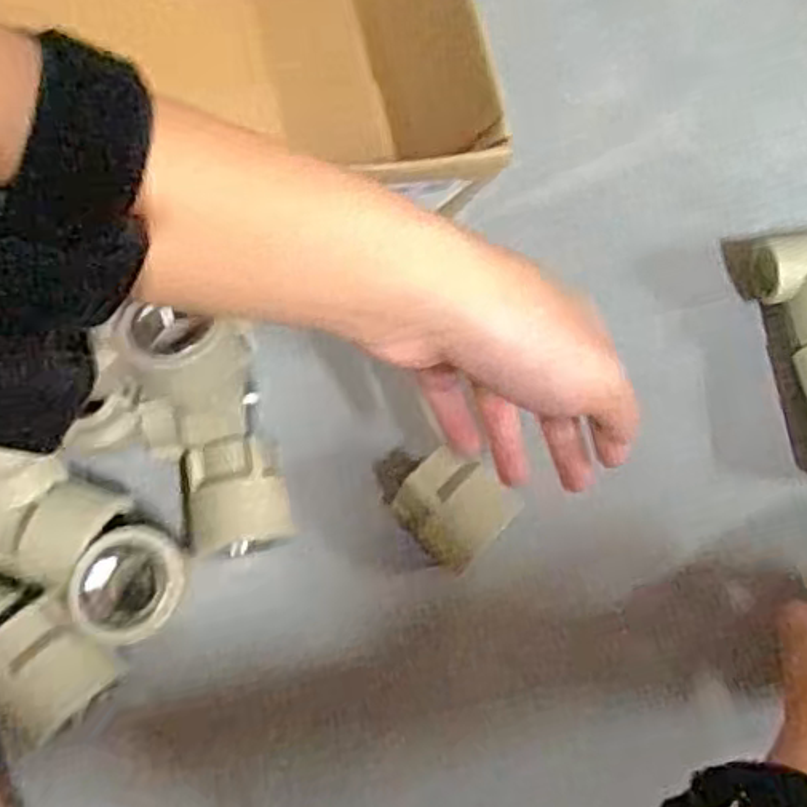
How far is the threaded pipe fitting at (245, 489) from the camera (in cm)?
40.3
